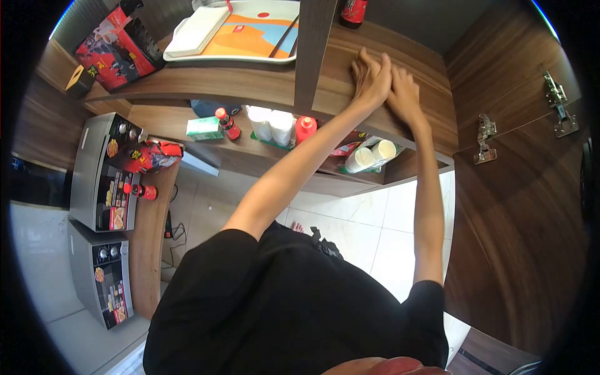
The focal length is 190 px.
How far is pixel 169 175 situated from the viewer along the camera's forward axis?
0.707 m

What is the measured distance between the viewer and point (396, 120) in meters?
0.337

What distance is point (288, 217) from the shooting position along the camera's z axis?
1482 millimetres

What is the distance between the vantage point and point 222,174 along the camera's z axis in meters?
1.546

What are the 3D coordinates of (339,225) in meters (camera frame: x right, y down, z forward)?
(0.290, 0.312, 1.505)

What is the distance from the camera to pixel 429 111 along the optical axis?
0.339 m

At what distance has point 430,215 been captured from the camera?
0.288 metres

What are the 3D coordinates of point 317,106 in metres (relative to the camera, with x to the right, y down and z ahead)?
(0.026, -0.146, 0.326)

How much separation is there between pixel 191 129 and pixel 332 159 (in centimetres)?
59.5

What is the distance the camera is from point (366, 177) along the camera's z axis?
767 mm

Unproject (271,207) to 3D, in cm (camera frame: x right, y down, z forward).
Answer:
(-4.5, 3.0, 27.6)

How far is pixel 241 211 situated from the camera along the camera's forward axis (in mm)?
259

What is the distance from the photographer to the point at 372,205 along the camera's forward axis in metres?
1.577
